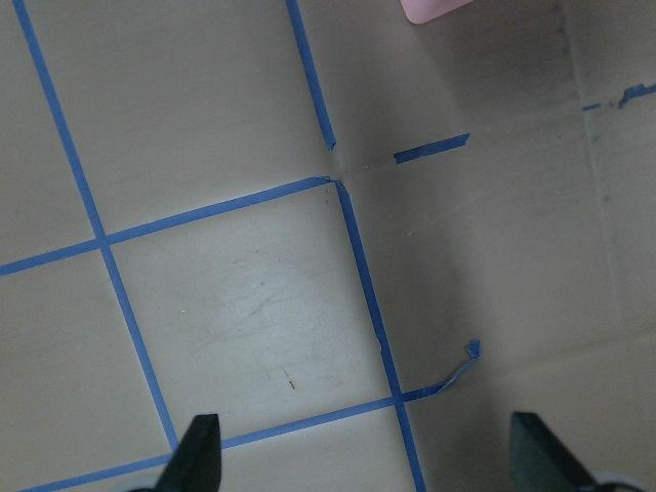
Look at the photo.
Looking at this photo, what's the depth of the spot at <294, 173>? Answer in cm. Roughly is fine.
46 cm
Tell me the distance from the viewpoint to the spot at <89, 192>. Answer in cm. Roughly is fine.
46 cm
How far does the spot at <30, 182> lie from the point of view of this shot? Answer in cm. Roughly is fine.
46 cm
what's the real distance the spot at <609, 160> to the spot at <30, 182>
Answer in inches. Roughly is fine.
22 in
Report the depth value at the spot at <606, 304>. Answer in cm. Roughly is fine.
48 cm
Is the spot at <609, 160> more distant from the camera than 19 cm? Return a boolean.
True
